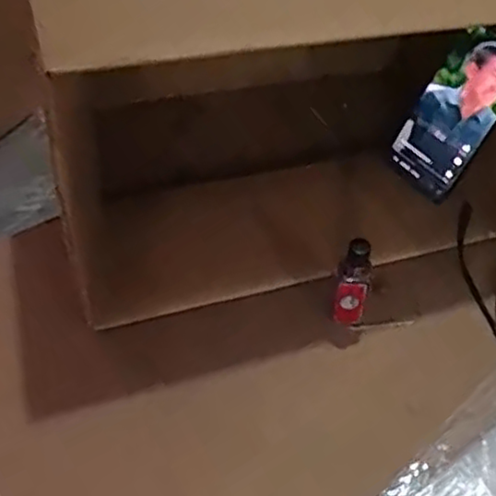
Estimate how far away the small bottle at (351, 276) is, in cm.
55.0
